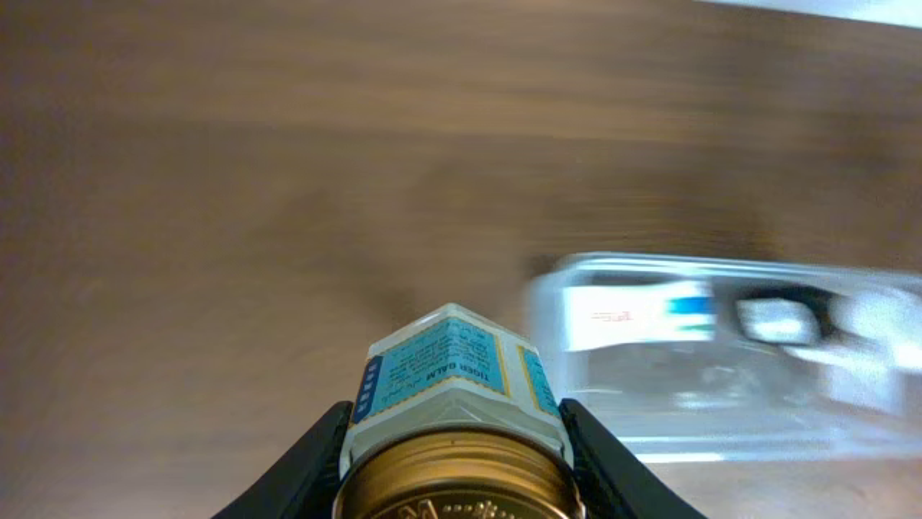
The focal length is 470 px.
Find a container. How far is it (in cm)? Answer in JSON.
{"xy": [718, 398], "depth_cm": 42.4}
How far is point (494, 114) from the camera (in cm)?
40.3
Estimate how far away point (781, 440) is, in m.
0.436
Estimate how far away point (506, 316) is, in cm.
38.8
